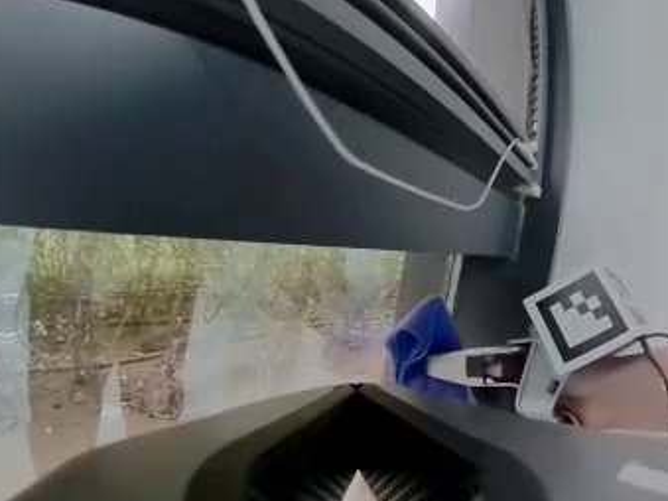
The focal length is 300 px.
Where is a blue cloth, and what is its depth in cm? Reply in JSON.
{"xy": [428, 330], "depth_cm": 28.5}
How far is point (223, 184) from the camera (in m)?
0.094
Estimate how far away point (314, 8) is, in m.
0.082
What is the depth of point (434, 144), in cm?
17.4
